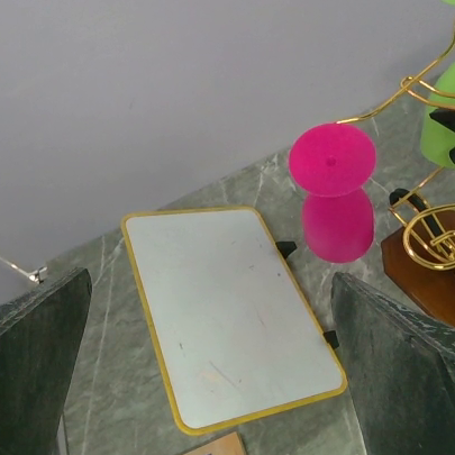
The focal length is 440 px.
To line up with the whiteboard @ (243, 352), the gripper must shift right.
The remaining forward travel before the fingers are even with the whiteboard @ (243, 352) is 13.2 cm.
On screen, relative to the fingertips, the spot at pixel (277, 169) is higher.
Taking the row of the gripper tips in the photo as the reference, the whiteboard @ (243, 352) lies below it.
